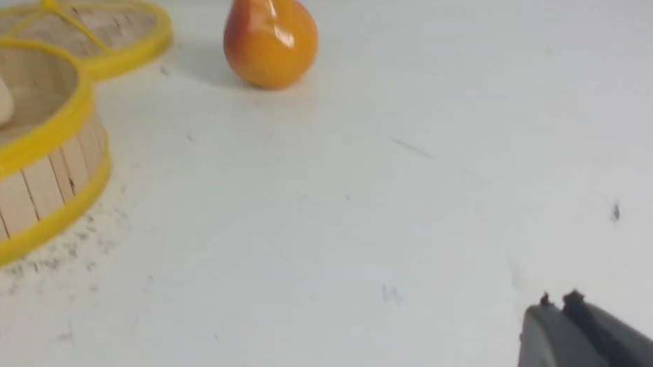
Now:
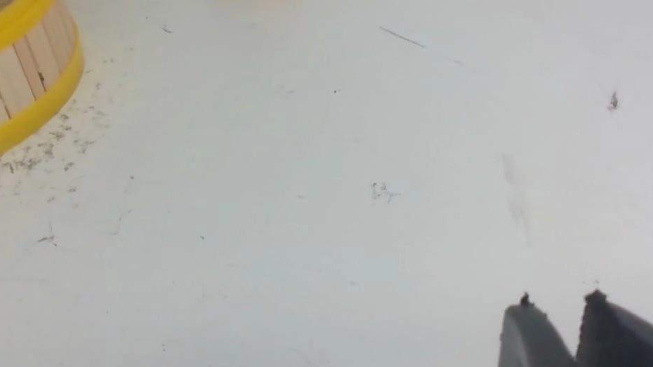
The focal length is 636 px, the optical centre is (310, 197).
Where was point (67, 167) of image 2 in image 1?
[89, 267]
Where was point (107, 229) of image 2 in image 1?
[123, 328]
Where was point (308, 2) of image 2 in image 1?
[323, 113]
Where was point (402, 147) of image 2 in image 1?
[410, 252]
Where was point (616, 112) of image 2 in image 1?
[619, 222]
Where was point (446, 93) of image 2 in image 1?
[452, 201]
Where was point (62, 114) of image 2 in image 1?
[88, 216]
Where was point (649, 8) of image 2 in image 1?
[647, 122]
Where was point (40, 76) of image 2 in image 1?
[70, 181]
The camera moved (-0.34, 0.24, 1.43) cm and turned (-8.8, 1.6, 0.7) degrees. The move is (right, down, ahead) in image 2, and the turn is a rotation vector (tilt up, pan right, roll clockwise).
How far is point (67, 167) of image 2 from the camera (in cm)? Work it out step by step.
Match in image 1: (89, 267)
Lens distortion: small
Without the rotation = (89, 267) rotated by (8.8, -1.6, -0.7) degrees = (70, 172)
Disparity in y = 172 - 167 = 5 px, too small to triangulate
Depth by eye ≈ 34.1 cm
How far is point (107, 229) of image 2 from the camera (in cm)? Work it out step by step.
Match in image 1: (123, 328)
Lens distortion: small
Without the rotation = (123, 328) rotated by (8.8, -1.6, -0.7) degrees = (108, 232)
Disparity in y = 232 - 229 = 3 px, too small to triangulate
Depth by eye ≈ 30.6 cm
